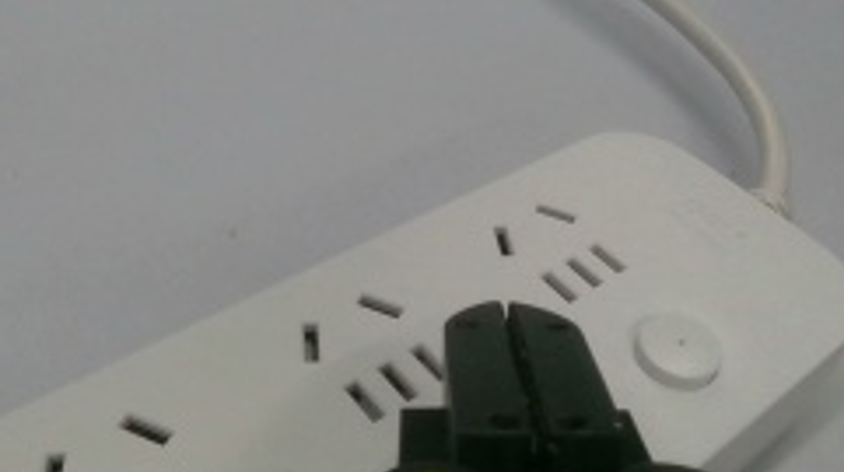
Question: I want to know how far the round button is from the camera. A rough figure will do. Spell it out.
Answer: one hundred twenty-six millimetres

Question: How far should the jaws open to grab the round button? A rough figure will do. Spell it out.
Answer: fourteen millimetres

